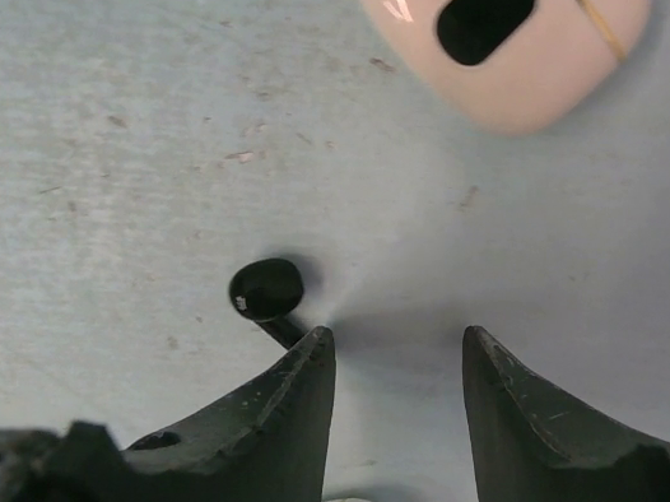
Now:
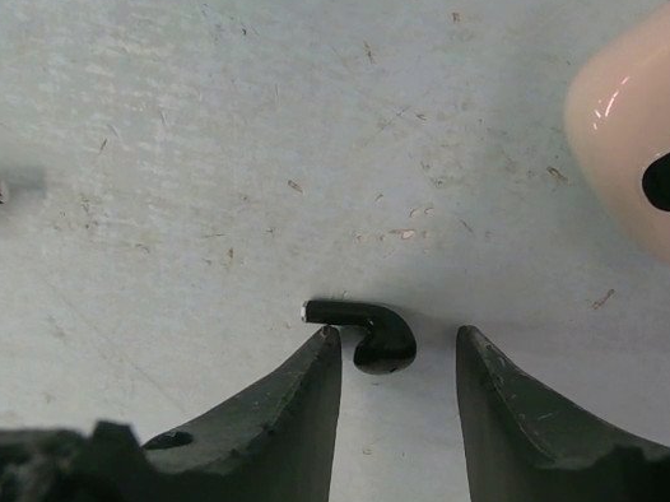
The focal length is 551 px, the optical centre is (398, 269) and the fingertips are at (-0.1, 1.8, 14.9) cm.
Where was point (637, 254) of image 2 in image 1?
[491, 143]
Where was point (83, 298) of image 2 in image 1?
out of view
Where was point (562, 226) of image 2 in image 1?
[402, 122]
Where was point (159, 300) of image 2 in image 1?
[13, 269]
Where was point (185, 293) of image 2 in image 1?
[37, 258]
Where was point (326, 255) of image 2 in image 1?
[169, 193]
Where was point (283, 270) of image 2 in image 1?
[129, 217]
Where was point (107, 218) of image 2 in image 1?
out of view
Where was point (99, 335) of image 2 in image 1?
out of view
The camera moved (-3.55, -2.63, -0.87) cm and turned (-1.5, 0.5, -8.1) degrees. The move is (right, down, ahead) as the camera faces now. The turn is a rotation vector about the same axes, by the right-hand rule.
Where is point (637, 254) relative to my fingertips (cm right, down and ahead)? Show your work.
Match in image 1: (491, 143)
Lens distortion: small
With the camera's turn undone = (491, 143) rotated by (1.5, -0.5, 8.1) degrees = (505, 142)
Parallax in x = 505 − 637 = -132 px
Pixels from centre = 505 − 398 = 107 px
Depth = (focal length × move right − pixels from centre × move ahead) / parallax = (551 × (-3.55) − 107 × (-0.87)) / (-132) = (-1956.05 − (-93.09)) / (-132) = -1862.96 / (-132) = 14.1 cm
Right of the camera = (x − centre x) × depth / focal length = (637 − 398) × 14.1 / 551 = 6.1 cm
Down from the camera = (y − centre y) × depth / focal length = (254 − 269) × 14.1 / 551 = -0.4 cm
From the fingertips = (right, down, depth) − fingertips = (6.1, -0.4, 14.1) − (-0.1, 1.8, 14.9) = (6.2, -2.2, -0.8) cm
Is that point where the fingertips would close? no
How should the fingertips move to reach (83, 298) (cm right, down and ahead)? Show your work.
Match in image 1: out of view, so can't triangulate
Depth ≈ 15.0 cm
Right of the camera = (x − centre x) × depth / focal length = (83 − 398) × 15.0 / 551 = -8.6 cm
Down from the camera = (y − centre y) × depth / focal length = (298 − 269) × 15.0 / 551 = 0.8 cm
From the fingertips = (right, down, depth) − fingertips = (-8.6, 0.8, 15.0) − (-0.1, 1.8, 14.9) = (-8.5, -1.0, 0.1) cm
Is that point where the fingertips would close? no
